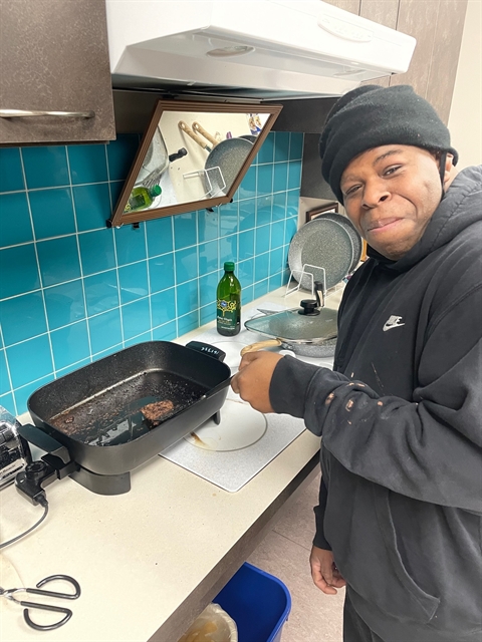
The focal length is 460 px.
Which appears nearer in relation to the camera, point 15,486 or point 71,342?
point 15,486

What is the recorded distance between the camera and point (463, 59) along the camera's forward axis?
204cm

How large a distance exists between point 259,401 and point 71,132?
493mm

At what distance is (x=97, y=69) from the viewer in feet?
2.15

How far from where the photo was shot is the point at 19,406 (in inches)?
41.2

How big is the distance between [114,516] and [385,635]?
0.48 meters

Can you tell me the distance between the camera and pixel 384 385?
2.21 ft

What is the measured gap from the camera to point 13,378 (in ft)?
3.32

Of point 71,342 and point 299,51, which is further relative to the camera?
point 71,342

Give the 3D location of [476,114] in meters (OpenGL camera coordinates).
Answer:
(1.08, 0.95, -2.11)

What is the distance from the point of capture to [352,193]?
696 mm

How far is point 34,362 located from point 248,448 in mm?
524

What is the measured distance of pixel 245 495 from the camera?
851 mm

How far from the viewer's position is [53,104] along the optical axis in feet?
2.03

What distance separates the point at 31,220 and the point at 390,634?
1.00 m

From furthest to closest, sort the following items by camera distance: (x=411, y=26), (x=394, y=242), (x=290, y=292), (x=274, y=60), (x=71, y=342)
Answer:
1. (x=290, y=292)
2. (x=411, y=26)
3. (x=71, y=342)
4. (x=274, y=60)
5. (x=394, y=242)

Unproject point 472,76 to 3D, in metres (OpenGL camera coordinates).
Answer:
(1.03, 1.09, -2.05)

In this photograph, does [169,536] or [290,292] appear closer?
[169,536]

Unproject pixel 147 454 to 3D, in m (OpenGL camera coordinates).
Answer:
(-0.17, -0.24, -0.82)

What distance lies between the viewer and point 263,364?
29.6 inches

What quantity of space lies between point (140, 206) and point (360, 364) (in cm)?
72

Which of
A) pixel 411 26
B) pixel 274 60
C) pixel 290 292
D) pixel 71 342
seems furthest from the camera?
pixel 290 292

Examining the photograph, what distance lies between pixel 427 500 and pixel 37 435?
650 mm
